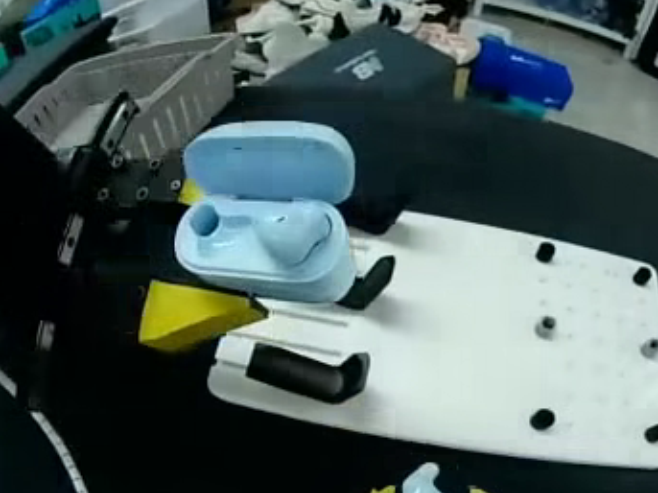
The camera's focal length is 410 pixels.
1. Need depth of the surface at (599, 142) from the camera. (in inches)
13.7
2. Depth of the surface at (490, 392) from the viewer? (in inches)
8.1
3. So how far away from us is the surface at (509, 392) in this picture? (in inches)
8.0
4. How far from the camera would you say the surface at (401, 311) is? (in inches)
9.6
